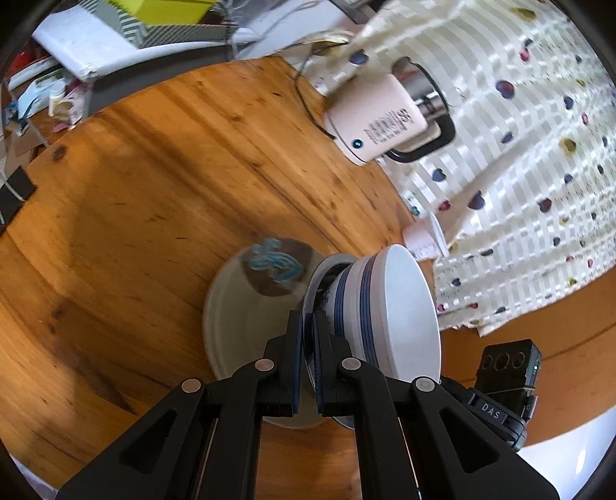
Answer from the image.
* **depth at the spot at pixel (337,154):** 16 inches
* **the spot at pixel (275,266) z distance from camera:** 7 inches
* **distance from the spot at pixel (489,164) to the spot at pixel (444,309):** 30 inches
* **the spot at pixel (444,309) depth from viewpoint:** 40 inches
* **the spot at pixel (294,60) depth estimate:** 17 inches
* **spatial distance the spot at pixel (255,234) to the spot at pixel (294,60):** 21 inches
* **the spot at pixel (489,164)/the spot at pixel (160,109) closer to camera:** the spot at pixel (160,109)
